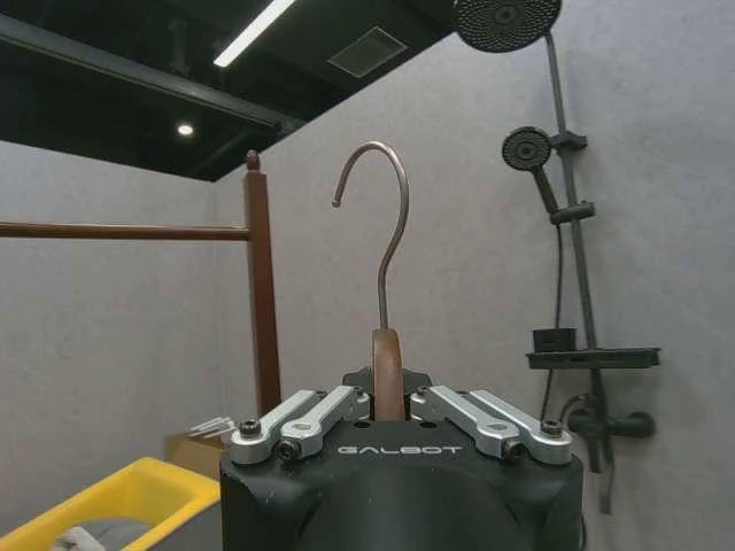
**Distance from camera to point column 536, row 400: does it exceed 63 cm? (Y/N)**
Y.

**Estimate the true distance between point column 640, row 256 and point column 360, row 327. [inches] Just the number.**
35.9

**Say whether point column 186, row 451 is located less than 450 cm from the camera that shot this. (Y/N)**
Y.

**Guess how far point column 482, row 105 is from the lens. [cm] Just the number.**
136.5

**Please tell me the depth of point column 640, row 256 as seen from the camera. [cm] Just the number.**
107.6

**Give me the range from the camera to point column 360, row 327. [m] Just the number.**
1.642

